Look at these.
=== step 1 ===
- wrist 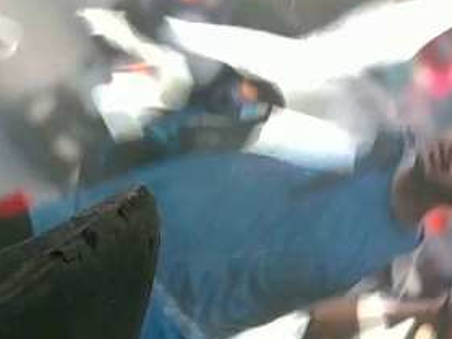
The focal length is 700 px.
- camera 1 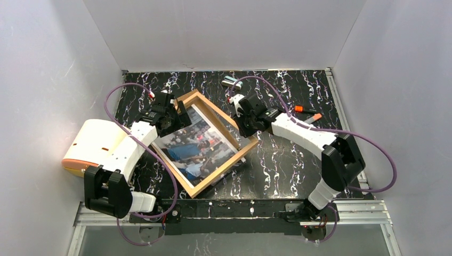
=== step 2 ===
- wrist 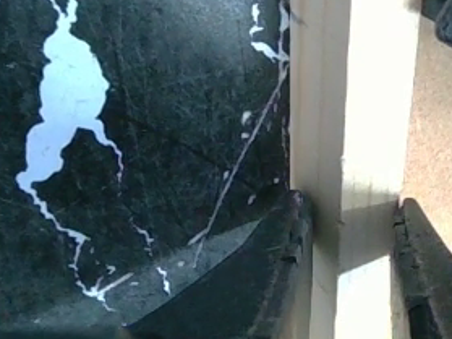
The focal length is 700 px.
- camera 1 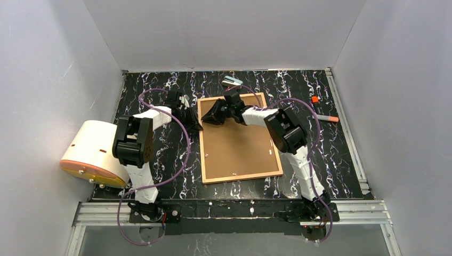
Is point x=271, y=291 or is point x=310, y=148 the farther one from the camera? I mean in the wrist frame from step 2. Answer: Point x=310, y=148.
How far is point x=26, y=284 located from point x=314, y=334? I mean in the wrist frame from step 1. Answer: 8.5 in.
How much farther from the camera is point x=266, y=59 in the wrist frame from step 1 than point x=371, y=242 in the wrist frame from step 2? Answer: 4.5 in.
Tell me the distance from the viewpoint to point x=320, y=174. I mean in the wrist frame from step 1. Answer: 10.7 in.
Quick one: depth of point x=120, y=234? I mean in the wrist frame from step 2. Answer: 5.5 in.
